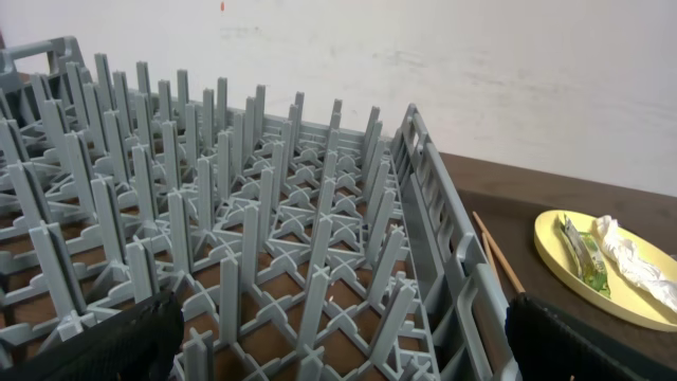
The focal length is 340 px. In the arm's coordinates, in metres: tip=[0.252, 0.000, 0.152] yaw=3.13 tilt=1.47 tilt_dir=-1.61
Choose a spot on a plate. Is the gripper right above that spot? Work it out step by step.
Plate: at (630, 305)
Spot straight below the gripper: below the image
Offset right in the image ≈ 0.346 m
Offset up in the image ≈ 0.179 m
Image right, in the arm's axes = (cos(yaw), sin(yaw)) = (cos(3.13), sin(3.13)) = (-1.000, 0.012)
Image up, in the arm's axes = (-sin(yaw), cos(yaw)) = (-0.012, -1.000)
Move = offset right × image right + offset up × image up = 0.346 × (-1.000, 0.012) + 0.179 × (-0.012, -1.000) = (-0.348, -0.175) m
Goal = tip + move = (0.252, 0.000) + (-0.348, -0.175) = (-0.096, -0.175) m
Length of the move = √((-0.348)² + (-0.175)²) = 0.390 m
Lined up (within 0.02 m)? 0.390 ≥ 0.02, so no
